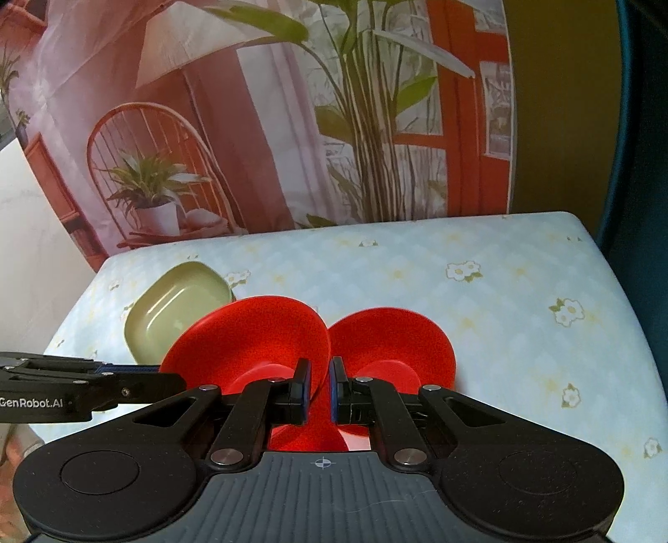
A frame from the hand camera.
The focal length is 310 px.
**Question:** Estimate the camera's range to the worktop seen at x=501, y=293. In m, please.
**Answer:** Approximately 0.305 metres

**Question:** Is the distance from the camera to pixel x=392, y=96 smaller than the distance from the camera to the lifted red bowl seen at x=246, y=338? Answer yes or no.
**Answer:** No

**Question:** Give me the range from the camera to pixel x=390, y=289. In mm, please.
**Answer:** Approximately 355 millimetres

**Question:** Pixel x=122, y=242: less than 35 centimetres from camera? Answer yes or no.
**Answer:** No

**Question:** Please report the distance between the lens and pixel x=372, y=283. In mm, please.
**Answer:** Approximately 371 millimetres

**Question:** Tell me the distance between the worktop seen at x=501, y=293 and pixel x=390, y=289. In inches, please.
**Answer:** Approximately 5.1 inches

